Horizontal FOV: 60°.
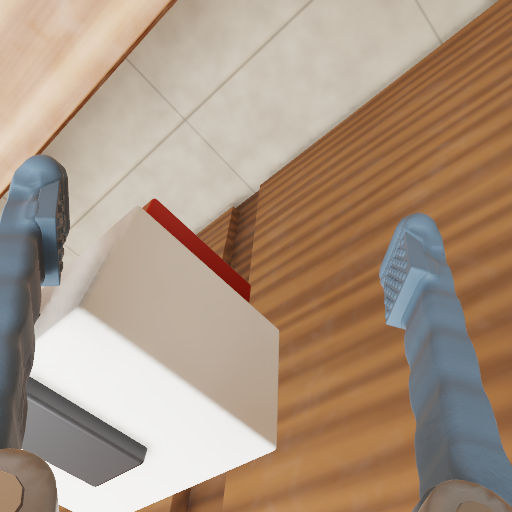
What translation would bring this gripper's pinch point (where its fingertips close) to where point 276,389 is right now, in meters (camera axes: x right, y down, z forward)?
(0.017, 0.076, 0.028)

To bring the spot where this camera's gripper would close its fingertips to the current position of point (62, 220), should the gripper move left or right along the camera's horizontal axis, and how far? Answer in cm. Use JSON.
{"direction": "left", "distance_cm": 5.6}

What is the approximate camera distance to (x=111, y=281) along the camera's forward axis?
15.9 cm

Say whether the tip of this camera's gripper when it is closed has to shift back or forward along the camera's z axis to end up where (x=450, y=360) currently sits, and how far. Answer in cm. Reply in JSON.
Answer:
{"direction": "back", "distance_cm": 6.5}

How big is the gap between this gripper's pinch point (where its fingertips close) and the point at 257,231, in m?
0.831

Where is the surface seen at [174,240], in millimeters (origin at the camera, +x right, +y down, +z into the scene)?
(-38, -7, 205)

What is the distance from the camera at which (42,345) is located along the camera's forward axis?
15.3cm

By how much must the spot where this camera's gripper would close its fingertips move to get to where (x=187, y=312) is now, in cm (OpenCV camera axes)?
(-2.1, 3.7, 0.8)

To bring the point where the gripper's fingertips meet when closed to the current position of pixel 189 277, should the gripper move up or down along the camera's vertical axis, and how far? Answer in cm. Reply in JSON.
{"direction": "down", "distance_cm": 2.4}

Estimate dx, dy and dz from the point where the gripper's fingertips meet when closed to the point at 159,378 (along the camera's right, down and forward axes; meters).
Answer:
(-0.027, 0.058, -0.017)

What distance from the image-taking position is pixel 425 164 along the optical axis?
0.708 metres

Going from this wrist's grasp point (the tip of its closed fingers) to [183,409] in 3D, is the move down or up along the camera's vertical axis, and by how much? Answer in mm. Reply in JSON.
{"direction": "down", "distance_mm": 73}

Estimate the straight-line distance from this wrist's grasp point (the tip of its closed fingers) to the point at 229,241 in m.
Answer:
0.948

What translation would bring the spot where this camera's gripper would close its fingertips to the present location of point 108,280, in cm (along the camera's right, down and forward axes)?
(-4.5, 2.3, -1.8)

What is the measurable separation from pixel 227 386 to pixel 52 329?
70mm

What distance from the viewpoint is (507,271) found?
18.24 inches

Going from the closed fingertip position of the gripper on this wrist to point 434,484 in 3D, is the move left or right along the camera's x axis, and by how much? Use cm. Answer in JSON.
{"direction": "right", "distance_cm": 4.5}

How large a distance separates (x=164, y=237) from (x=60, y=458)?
3.97 inches

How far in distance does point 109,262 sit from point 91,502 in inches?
5.19

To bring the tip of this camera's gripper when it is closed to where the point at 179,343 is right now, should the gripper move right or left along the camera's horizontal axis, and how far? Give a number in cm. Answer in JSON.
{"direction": "left", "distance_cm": 2.1}
